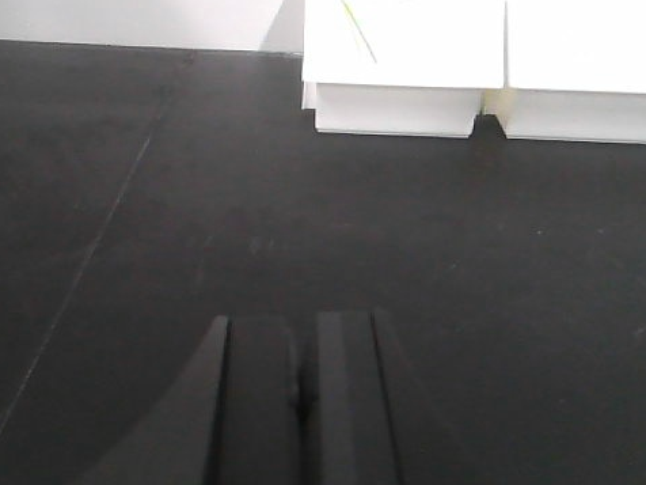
Looking at pixel <504, 223> and pixel <170, 93>, the one further back is pixel <170, 93>.
Looking at pixel <14, 109> and pixel <599, 273>, the one further back is pixel <14, 109>.
Looking at pixel <357, 249> and pixel <524, 122>, the one further back is pixel <524, 122>.
The vector from pixel <524, 122> to pixel <453, 300> has a length of 230 mm.
